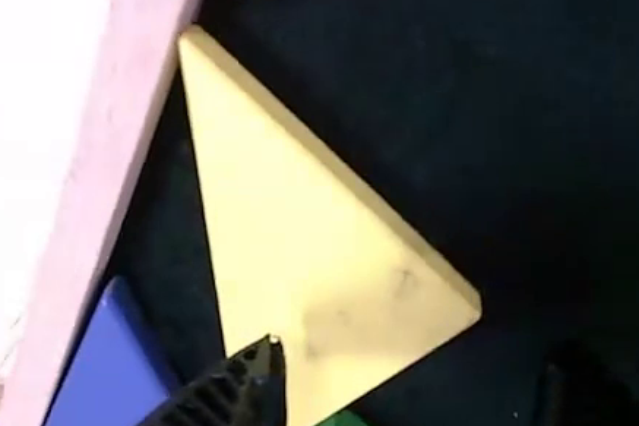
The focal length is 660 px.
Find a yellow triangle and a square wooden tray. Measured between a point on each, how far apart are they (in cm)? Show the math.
Yellow triangle: at (320, 268), depth ≈ 12.4 cm
Square wooden tray: at (21, 44), depth ≈ 11.3 cm
Difference across the image ≈ 6.3 cm
Depth difference = 12.4 - 11.3 = 1.1 cm
Distance = √(difference across the image² + depth difference²) = √(6.3² + 1.1²) = 6.4 cm
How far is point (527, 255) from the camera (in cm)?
12.7
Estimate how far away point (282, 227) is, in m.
0.121
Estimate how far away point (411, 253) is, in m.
0.120
